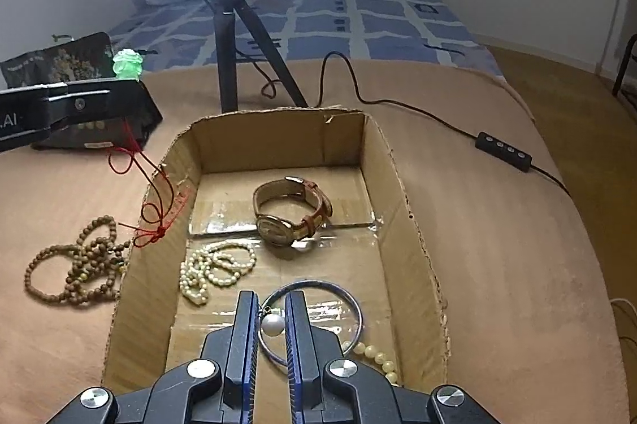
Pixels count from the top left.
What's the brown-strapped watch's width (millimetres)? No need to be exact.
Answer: 58 millimetres
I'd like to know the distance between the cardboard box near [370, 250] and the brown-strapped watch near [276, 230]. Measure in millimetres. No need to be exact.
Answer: 74 millimetres
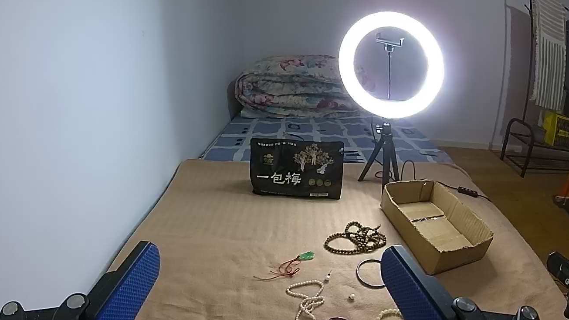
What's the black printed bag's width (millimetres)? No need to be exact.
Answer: 143 millimetres
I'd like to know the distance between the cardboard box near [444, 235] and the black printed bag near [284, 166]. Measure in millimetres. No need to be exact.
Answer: 429 millimetres
